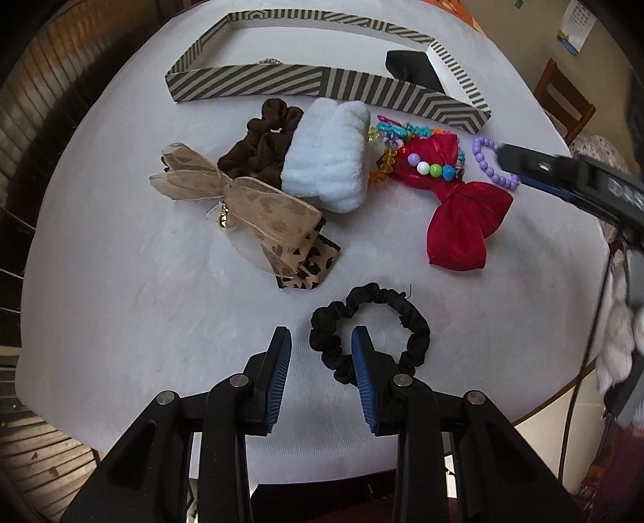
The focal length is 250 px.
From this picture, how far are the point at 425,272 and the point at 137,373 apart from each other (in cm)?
20.3

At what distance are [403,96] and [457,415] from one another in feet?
0.79

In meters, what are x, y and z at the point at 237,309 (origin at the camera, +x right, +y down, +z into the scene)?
(-0.049, 0.023, 0.136)

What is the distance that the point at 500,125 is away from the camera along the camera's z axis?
23.5 cm

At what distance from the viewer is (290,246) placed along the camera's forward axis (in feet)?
0.40

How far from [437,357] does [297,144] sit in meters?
0.16

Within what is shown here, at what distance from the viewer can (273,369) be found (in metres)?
0.09

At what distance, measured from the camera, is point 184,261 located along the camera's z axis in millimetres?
138

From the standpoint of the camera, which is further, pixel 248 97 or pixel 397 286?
pixel 248 97

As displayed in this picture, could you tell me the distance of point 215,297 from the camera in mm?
136

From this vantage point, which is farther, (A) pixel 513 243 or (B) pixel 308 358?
(A) pixel 513 243

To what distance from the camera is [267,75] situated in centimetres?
16.0

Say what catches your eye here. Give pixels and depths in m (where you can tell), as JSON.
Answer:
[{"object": "tan leopard bow", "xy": [245, 200], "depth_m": 0.125}, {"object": "striped tray", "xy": [305, 85], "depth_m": 0.173}, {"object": "black scrunchie", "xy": [374, 334]}, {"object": "white table", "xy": [120, 281], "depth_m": 0.128}]

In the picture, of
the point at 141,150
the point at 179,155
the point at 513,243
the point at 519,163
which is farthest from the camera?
the point at 513,243

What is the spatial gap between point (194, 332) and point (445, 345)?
160 mm

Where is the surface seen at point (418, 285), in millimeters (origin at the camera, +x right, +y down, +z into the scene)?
(64, 11, 155)

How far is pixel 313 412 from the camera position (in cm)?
12.6

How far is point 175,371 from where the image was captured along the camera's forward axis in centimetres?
12.1
